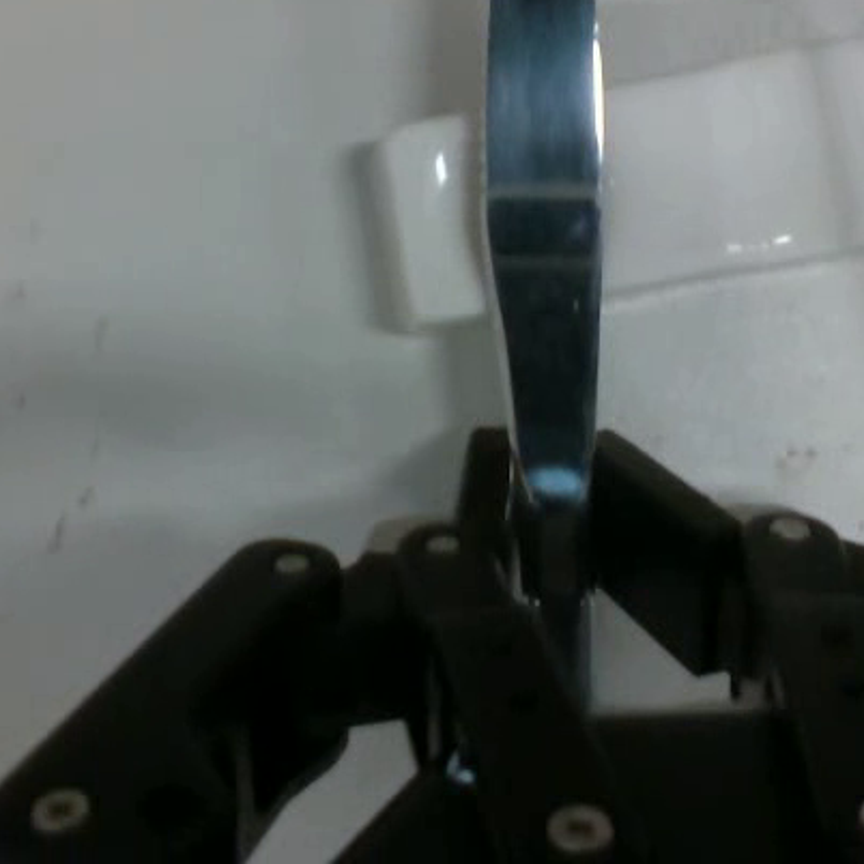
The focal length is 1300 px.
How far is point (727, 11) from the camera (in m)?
0.20
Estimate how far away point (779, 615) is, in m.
0.12
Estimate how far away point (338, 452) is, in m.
0.20
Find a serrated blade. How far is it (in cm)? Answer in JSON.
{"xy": [542, 121], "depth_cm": 14.7}
